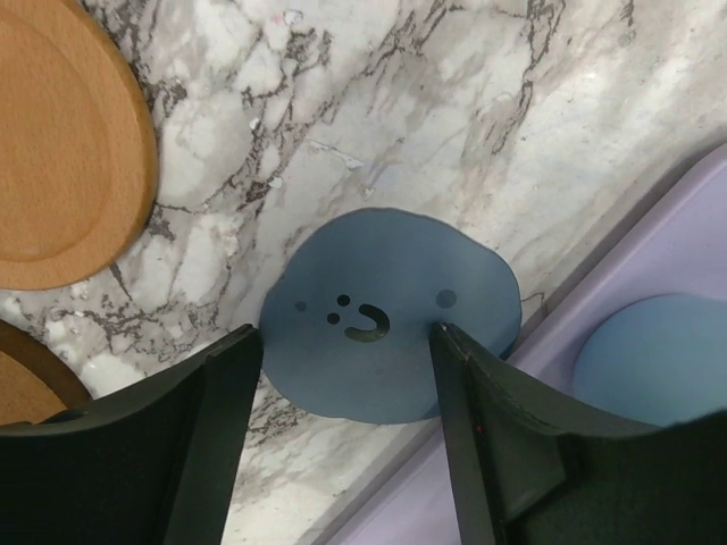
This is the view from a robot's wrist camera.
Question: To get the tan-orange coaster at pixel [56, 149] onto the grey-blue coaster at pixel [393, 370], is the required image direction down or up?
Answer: down

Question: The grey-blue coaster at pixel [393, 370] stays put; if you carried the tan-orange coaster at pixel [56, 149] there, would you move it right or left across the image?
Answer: right

